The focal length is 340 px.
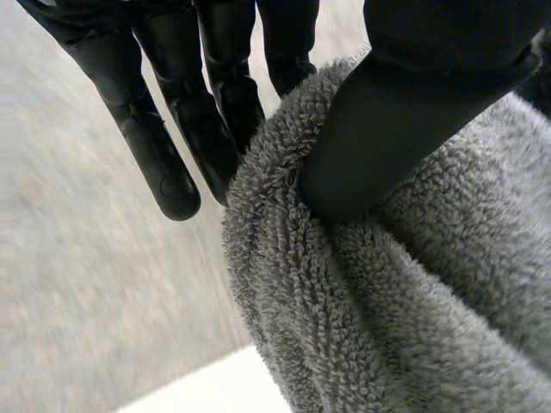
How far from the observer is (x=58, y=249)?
1.875ft

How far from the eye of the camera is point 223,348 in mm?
674

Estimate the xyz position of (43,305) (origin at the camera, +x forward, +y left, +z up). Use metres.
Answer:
(0.560, 0.389, -0.160)

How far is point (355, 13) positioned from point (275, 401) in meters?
0.840

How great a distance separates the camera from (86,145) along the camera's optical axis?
0.593m

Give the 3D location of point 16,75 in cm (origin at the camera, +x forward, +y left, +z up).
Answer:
(55.3, 42.8, 22.2)

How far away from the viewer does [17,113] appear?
552mm

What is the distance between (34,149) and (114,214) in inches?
6.45

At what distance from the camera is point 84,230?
1.931 feet

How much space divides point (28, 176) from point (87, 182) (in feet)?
0.284

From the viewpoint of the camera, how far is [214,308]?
2.206 feet

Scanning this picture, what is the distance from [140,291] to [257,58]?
1.739 feet

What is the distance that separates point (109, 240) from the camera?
60.3 centimetres

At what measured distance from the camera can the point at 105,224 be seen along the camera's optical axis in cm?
60.2

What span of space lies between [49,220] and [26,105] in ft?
0.643

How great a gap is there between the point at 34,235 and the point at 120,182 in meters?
0.161

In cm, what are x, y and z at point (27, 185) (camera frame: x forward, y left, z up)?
(55.6, 41.4, 4.0)

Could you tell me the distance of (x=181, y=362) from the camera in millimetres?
641
